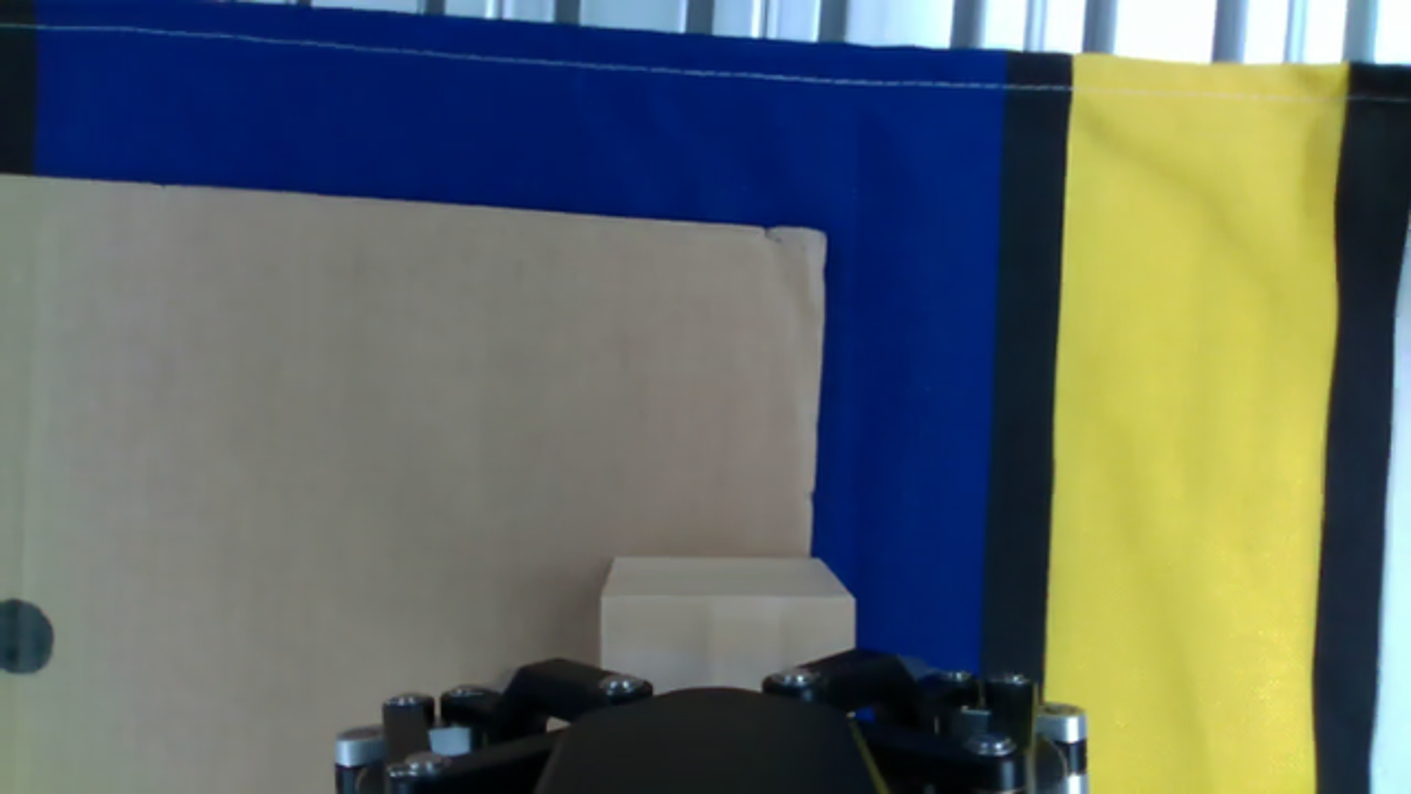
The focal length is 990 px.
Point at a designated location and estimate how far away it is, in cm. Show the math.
Pixel: (18, 636)
Edges: (27, 603), (27, 673)
Size in pixels = 673 - 603 = 70 px
True size: about 2.1 cm
Depth = focal length * true size / size in pixels = 990 * 2.1 / 70 = 29.7 cm
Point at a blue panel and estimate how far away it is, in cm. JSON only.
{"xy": [916, 378], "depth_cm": 29.7}
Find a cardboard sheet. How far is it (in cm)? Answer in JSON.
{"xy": [397, 442], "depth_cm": 29.2}
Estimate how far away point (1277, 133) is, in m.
0.294
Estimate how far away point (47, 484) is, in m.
0.290
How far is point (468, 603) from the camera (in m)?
0.293
